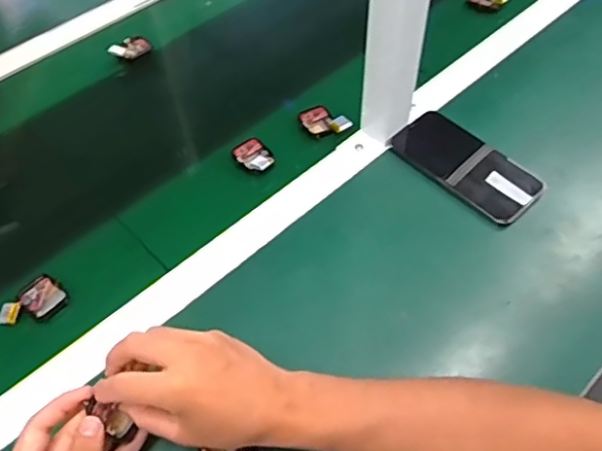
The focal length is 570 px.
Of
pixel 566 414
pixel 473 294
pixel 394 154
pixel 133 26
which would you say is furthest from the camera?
pixel 133 26

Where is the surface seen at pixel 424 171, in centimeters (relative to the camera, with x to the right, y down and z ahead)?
(13.0, -5.7, 59.7)

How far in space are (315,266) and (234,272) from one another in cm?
7.5

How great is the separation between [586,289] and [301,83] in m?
0.68

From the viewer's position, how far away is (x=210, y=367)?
38.4 centimetres

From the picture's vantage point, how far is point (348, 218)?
21.70 inches

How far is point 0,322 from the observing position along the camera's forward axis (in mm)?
512

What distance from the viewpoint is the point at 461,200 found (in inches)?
22.58

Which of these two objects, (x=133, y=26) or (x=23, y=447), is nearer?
(x=23, y=447)

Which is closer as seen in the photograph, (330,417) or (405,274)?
(330,417)

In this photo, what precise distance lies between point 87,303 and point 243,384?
22.1 cm

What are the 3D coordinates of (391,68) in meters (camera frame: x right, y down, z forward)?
(0.091, -0.157, 0.571)

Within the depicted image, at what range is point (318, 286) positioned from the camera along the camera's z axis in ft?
1.71

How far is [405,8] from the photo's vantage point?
517 mm

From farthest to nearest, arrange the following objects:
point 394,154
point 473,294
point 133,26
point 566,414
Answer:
point 133,26
point 394,154
point 473,294
point 566,414

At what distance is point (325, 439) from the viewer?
391 mm

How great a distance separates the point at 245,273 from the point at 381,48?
25.4 cm

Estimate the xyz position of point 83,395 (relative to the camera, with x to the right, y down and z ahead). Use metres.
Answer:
(-0.158, 0.123, 0.409)

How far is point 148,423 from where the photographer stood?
40.4 cm

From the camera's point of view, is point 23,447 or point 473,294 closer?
point 23,447

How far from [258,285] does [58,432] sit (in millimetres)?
201

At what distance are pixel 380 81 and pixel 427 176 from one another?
0.11 m

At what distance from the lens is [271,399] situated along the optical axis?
0.39 m
